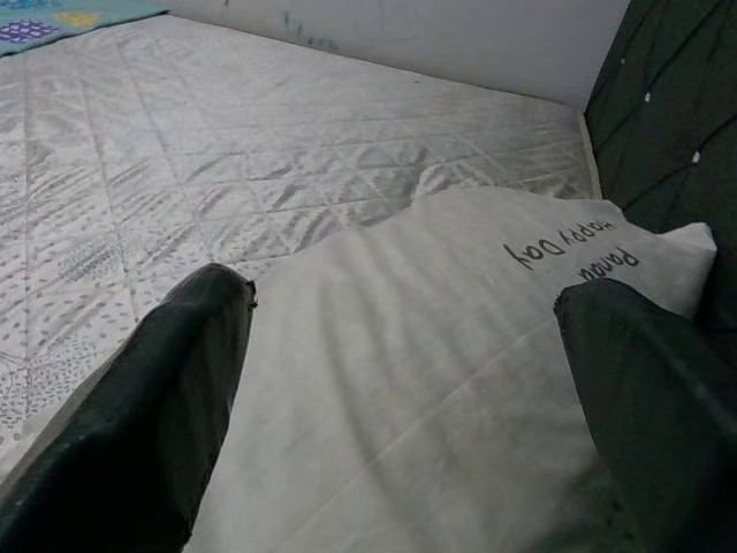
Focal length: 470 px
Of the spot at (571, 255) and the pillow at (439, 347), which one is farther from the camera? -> the spot at (571, 255)
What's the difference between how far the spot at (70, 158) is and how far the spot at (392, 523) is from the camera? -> 49.0 cm
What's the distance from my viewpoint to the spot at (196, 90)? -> 96.8 cm
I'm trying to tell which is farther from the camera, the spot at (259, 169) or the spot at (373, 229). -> the spot at (259, 169)
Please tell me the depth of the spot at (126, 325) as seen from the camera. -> 48.3 cm
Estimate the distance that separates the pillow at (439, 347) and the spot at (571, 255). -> 17.4 cm
